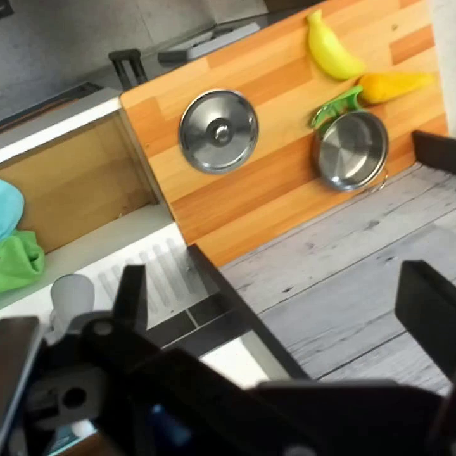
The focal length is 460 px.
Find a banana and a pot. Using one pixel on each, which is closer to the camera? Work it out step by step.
Banana: at (333, 50), depth ≈ 52.1 cm
Pot: at (351, 150), depth ≈ 58.2 cm
Compare the depths: 52.1 < 58.2
Closer to the camera: banana
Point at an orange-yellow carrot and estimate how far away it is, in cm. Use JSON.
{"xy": [395, 87], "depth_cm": 54.3}
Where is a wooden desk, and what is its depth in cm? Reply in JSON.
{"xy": [288, 126], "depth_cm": 55.4}
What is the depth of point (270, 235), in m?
0.597
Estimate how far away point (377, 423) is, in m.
0.086
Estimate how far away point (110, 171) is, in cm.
60.7
